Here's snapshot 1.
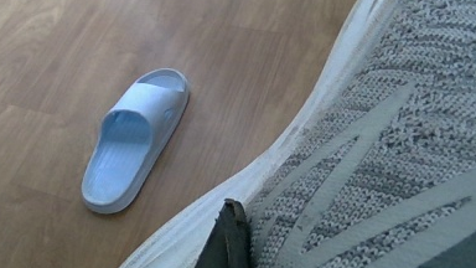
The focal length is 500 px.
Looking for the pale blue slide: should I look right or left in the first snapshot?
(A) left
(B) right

A

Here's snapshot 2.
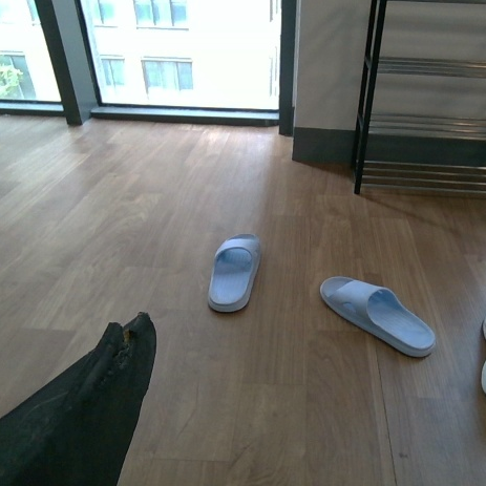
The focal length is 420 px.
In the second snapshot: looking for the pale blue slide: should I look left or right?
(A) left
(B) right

B

